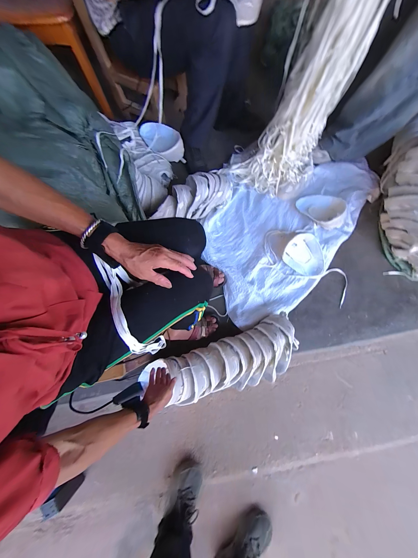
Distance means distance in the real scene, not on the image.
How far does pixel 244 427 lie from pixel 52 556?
80.8 centimetres

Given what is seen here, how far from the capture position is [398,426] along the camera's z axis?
74.9 cm

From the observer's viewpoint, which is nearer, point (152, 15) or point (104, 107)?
point (152, 15)

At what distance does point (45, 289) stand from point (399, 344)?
122.8 centimetres

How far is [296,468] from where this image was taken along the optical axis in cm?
76.7

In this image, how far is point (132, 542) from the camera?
700 millimetres

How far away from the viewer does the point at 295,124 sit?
81.2 centimetres

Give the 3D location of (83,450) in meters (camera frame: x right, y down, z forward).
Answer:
(-0.229, 0.311, 0.354)

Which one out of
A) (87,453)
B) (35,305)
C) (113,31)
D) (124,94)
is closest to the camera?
(35,305)

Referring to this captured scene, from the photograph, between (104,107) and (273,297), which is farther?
(104,107)

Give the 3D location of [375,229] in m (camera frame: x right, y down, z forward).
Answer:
(0.858, -0.256, 1.001)

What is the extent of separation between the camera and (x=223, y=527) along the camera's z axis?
28.65 inches

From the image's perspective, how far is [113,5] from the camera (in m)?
0.759

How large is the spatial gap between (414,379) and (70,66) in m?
2.235

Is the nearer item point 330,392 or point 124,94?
point 330,392

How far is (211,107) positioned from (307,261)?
0.833 m

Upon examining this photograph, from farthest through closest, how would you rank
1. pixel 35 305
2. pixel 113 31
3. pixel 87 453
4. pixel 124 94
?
pixel 124 94, pixel 113 31, pixel 87 453, pixel 35 305

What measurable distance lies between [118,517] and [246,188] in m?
1.511

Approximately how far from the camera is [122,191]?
0.816 m

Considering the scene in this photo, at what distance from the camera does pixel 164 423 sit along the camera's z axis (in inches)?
31.02

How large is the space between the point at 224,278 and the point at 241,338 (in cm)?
27.3

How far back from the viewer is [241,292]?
33.57 inches

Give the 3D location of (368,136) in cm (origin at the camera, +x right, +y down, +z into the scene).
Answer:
(75.3, -66.9, 91.7)
